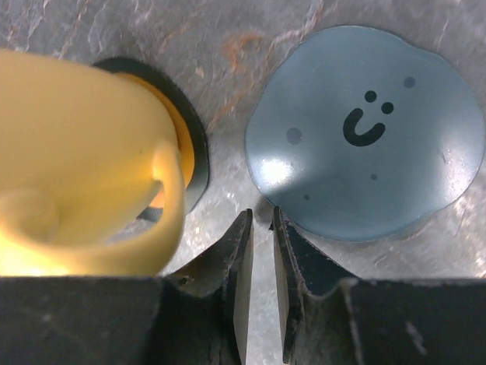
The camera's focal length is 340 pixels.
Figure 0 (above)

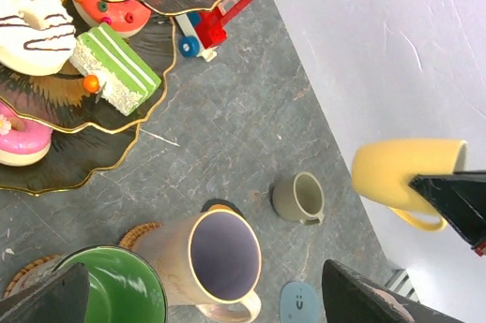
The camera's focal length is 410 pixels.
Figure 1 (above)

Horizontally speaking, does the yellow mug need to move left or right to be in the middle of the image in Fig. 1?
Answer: left
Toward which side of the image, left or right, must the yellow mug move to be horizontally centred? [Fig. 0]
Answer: right
